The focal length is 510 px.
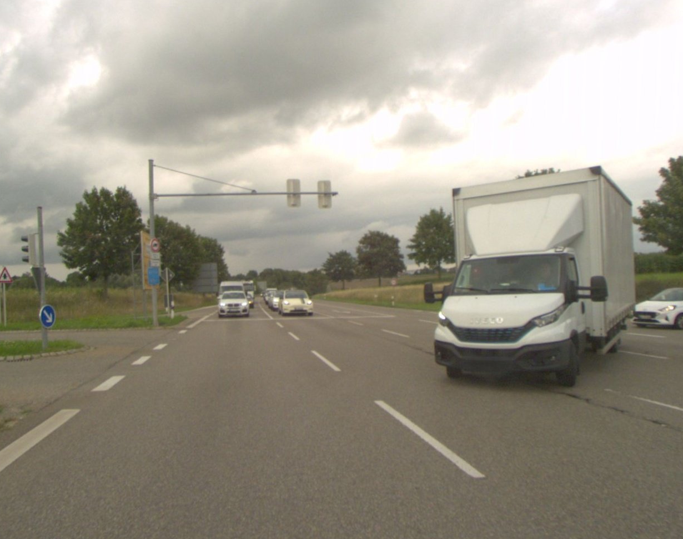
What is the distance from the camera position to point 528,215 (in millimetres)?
9910

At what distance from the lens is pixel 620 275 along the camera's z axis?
11.1 m

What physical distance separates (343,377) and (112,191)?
41.2 m

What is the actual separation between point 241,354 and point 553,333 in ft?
25.5

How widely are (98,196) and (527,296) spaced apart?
43101mm

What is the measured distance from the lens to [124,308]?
136 feet

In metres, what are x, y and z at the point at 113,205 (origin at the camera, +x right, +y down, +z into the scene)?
(-20.38, -5.65, 43.24)

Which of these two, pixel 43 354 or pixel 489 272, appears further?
pixel 43 354

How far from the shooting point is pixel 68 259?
145 feet

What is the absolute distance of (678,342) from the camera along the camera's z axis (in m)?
15.2

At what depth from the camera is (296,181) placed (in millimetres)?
24327

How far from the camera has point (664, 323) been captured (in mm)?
19343

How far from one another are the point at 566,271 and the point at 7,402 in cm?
978

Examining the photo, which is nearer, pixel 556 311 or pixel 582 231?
pixel 556 311

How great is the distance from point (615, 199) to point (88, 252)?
40.1 m

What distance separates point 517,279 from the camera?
987 cm

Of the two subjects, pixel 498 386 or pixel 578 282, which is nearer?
pixel 498 386

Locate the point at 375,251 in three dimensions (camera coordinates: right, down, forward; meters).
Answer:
(4.73, -2.60, 80.11)

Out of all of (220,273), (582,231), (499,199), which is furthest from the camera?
(220,273)

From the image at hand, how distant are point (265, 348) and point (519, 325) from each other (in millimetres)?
8074

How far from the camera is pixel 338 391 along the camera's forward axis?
8.20 meters

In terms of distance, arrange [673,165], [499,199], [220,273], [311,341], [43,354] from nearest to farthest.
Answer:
[499,199], [43,354], [311,341], [673,165], [220,273]

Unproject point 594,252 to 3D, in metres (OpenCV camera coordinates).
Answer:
(4.41, -0.28, 9.45)
